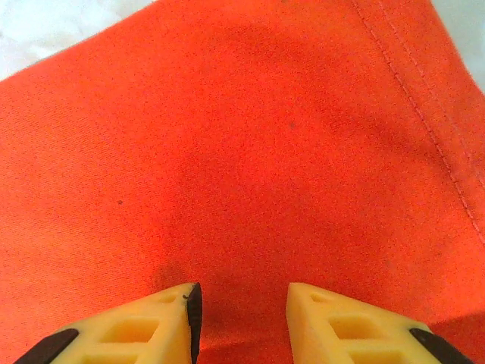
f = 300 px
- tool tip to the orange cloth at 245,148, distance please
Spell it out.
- Five centimetres
